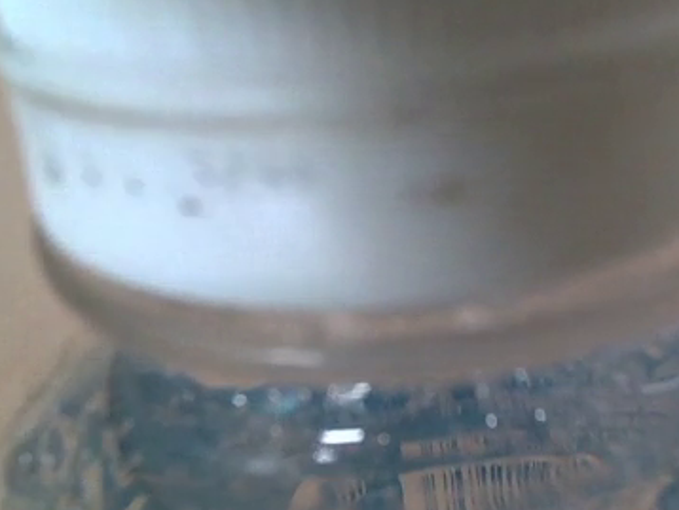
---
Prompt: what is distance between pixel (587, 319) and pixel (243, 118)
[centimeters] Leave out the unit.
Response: 8.9

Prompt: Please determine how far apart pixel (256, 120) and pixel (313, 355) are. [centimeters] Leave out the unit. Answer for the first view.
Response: 5.4

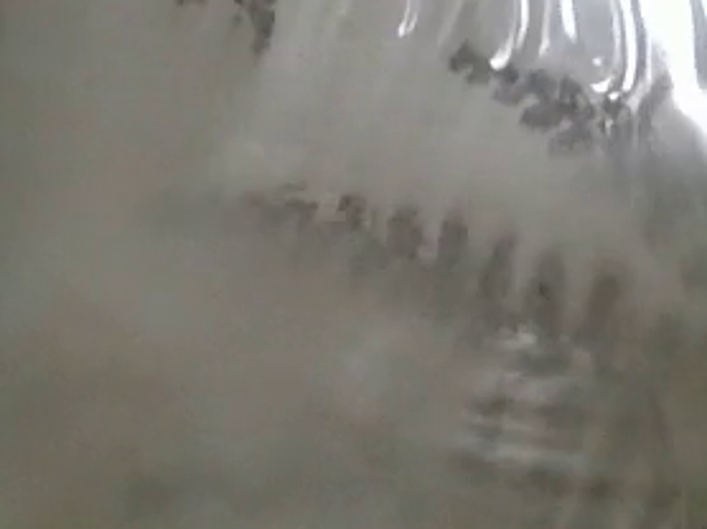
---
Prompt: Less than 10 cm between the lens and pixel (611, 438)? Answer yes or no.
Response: Yes

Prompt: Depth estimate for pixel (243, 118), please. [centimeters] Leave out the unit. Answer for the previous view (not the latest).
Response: 13.6

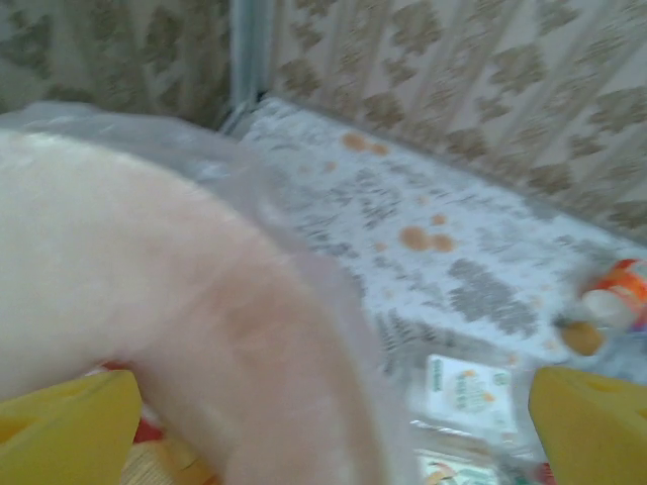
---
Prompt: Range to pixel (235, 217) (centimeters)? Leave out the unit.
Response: 14.4

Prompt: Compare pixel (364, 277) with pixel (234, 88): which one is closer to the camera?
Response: pixel (364, 277)

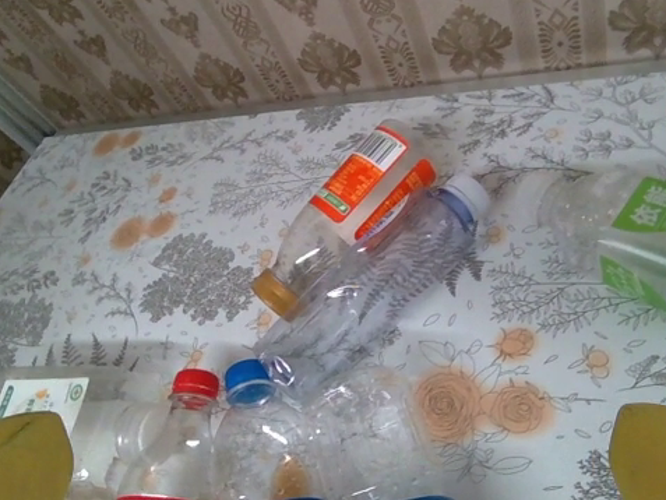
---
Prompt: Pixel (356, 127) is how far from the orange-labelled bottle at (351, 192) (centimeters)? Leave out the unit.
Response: 14.6

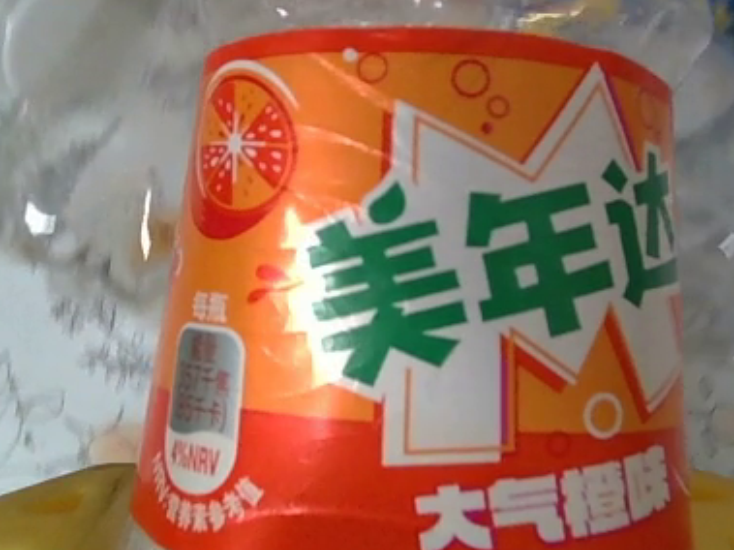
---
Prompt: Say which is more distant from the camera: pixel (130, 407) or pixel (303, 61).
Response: pixel (130, 407)

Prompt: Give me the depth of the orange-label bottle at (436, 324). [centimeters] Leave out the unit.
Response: 6.2

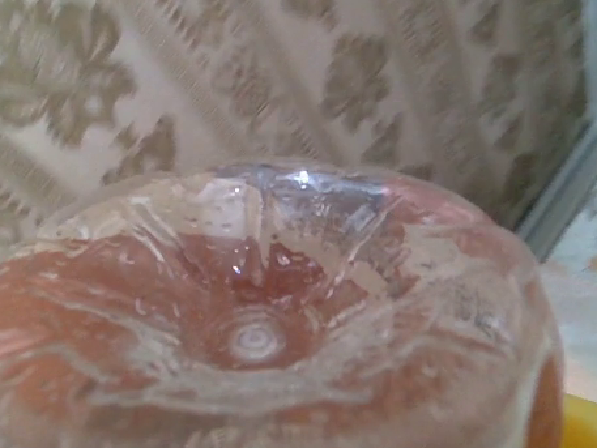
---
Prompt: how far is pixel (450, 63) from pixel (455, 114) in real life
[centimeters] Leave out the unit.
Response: 4.9

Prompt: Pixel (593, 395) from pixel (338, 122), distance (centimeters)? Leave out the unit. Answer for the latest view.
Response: 31.9

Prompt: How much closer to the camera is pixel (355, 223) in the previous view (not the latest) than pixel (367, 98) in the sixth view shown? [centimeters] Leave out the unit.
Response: 29.4

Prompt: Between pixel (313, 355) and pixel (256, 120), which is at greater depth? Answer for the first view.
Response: pixel (313, 355)

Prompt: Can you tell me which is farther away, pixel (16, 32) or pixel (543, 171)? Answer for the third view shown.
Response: pixel (543, 171)

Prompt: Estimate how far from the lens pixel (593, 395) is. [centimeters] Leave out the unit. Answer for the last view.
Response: 44.3

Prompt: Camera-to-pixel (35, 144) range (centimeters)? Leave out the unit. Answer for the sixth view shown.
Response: 22.1

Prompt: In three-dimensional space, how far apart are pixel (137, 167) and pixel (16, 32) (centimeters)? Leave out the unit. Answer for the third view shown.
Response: 20.4

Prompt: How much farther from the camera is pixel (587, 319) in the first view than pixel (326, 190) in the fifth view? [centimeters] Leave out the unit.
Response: 10.2

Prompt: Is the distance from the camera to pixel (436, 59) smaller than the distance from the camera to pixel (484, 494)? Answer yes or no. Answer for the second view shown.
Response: Yes

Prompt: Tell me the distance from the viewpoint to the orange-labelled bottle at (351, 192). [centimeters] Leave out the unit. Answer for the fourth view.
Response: 37.0

